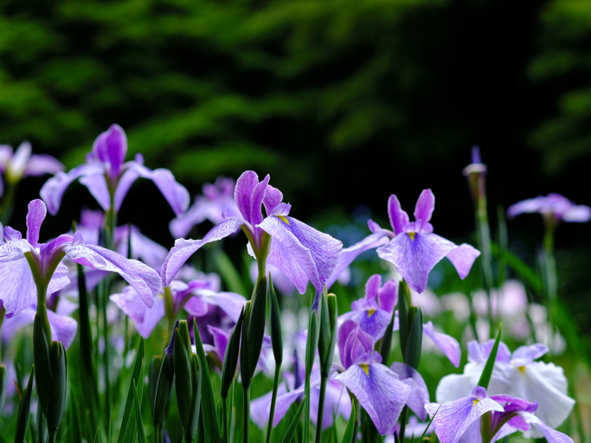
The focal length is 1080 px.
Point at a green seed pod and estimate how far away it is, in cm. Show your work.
Pixel: (183, 371)
Opposite edges: (181, 320), (186, 432)
Size in the image = sqrt((186 - 181)^2 + (432 - 320)^2) = 112 px
Real size: about 8.4 cm
Distance = focal length * real size / size in the image = 1080 * 8.4 / 112 = 81.0 cm
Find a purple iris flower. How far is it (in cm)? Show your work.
Pixel: (266, 237)
Opposite edges: (176, 239), (341, 250)
Size in the image = sqrt((341 - 176)^2 + (250 - 239)^2) = 165 px
Real size: about 11.8 cm
Distance = focal length * real size / size in the image = 1080 * 11.8 / 165 = 77.2 cm
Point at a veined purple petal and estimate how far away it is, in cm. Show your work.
Pixel: (119, 266)
Opposite edges: (66, 245), (159, 289)
Size in the image = sqrt((159 - 66)^2 + (289 - 245)^2) = 103 px
Real size: about 7.1 cm
Distance = focal length * real size / size in the image = 1080 * 7.1 / 103 = 74.4 cm
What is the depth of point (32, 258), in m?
0.764
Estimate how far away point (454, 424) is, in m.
0.826
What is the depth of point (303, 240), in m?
0.769
